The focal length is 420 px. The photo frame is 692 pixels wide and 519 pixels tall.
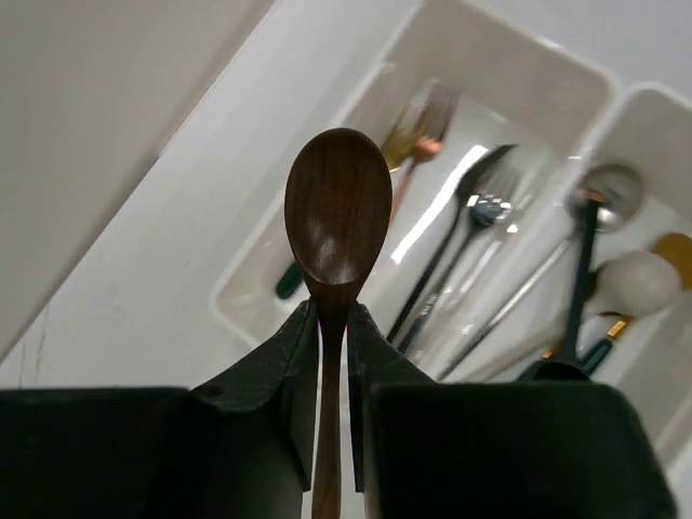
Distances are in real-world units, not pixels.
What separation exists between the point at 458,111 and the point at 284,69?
162mm

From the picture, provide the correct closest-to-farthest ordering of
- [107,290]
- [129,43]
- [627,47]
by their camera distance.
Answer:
1. [129,43]
2. [627,47]
3. [107,290]

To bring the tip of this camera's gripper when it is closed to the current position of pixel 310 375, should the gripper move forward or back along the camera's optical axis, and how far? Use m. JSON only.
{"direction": "back", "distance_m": 0.035}

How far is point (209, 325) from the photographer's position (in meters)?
0.375

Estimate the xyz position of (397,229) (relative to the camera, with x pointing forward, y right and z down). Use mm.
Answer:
(352, 40, -30)

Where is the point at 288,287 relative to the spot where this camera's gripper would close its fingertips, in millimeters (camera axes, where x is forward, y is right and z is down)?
(202, -45, 2)

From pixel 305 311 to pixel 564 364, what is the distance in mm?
233

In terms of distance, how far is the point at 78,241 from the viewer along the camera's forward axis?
1.279 feet

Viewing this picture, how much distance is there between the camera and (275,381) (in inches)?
3.18

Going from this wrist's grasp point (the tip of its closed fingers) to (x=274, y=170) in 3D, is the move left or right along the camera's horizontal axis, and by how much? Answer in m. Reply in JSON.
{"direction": "left", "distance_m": 0.061}

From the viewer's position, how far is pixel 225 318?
0.896ft

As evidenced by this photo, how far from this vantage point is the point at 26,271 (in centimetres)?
36.2

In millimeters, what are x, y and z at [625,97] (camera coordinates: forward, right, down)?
(247, 163, -99)

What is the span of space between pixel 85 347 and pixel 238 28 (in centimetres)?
32.7

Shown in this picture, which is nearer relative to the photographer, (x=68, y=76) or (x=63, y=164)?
(x=68, y=76)

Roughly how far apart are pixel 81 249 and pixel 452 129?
0.359 metres

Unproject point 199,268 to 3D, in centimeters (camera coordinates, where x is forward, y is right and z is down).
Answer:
(38.1, -13.5, 0.3)

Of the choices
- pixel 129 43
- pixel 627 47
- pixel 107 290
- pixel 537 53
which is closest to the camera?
pixel 537 53

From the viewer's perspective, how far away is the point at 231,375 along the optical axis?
3.31 inches

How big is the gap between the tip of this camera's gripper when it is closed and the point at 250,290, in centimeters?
17.4

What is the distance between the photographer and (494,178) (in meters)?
0.343

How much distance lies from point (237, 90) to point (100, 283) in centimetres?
22.2

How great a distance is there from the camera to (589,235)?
1.032 feet

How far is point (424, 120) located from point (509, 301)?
16.4cm

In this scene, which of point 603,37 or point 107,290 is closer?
point 603,37

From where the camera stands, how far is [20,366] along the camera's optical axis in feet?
1.312

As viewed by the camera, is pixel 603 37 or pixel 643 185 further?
pixel 603 37
